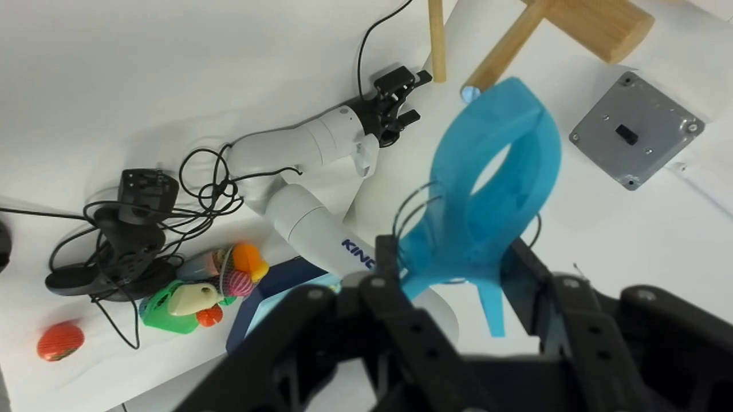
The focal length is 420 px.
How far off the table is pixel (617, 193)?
Pixel (617, 193) is 38.2 cm above the table.
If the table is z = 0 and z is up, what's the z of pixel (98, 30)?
Measured up from the table, pixel (98, 30) is at 0.0 cm.
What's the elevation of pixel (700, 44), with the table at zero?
Relative to the table, the height of pixel (700, 44) is 32.4 cm.
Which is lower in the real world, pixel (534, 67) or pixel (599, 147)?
Of pixel (534, 67) and pixel (599, 147), pixel (534, 67) is lower.
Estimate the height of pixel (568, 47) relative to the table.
Pixel (568, 47) is 20.5 cm above the table.
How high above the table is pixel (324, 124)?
Pixel (324, 124) is 2.9 cm above the table.
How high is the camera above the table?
The lens's height over the table is 40.7 cm.
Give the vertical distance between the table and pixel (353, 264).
Measured up from the table, pixel (353, 264) is at 25.3 cm.
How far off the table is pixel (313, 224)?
Pixel (313, 224) is 17.4 cm above the table.
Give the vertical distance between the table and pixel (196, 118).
Measured up from the table, pixel (196, 118) is at 0.0 cm.
